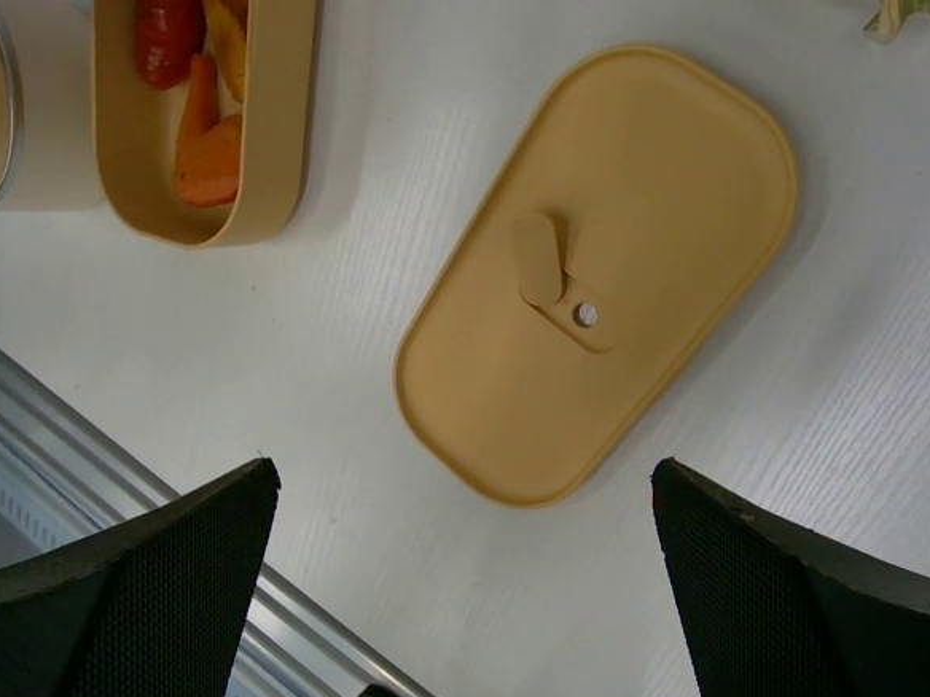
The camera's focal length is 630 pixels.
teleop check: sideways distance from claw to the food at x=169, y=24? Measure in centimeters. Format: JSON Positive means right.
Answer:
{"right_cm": -14.0}
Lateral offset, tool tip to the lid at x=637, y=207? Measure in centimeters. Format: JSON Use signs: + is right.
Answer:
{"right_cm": 6.4}
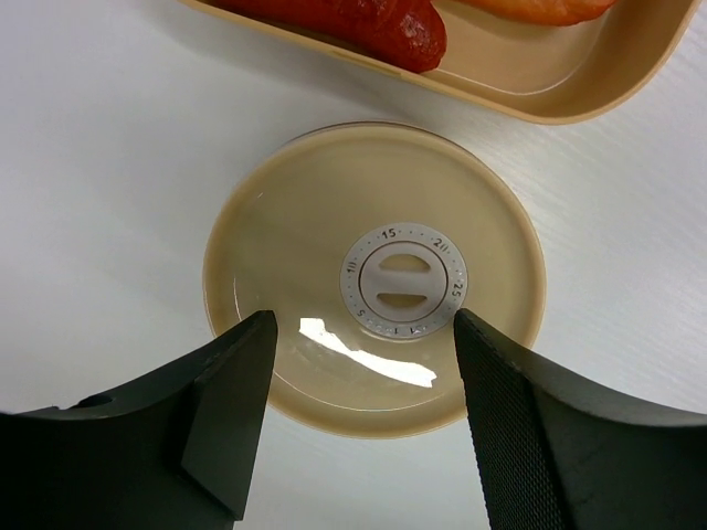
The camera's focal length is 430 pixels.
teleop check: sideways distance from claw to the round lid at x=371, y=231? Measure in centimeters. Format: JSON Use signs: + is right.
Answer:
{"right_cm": 0.3}
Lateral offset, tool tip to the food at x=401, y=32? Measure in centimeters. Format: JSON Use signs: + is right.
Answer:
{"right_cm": 1.3}
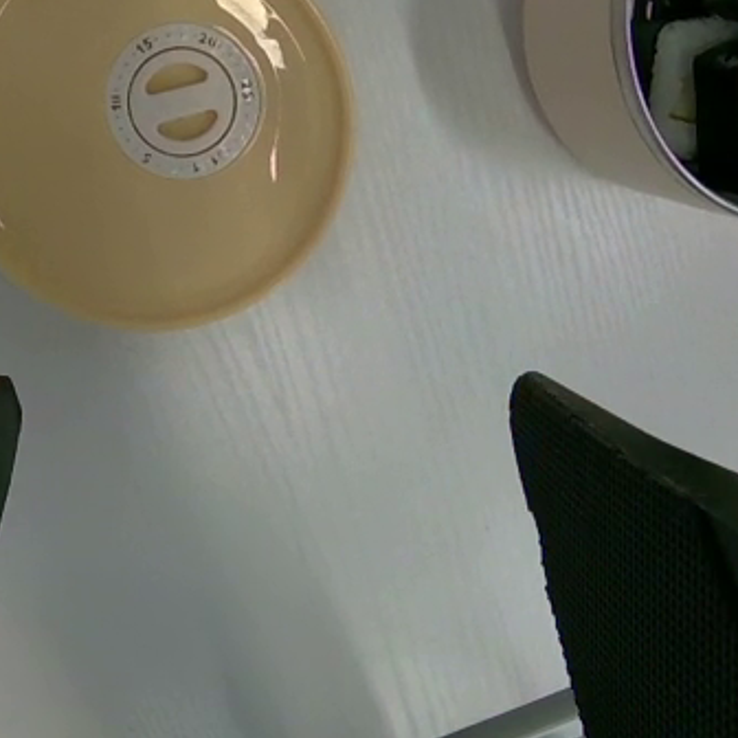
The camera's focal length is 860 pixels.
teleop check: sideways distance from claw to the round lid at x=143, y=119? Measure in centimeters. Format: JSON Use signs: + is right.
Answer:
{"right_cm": -3.2}
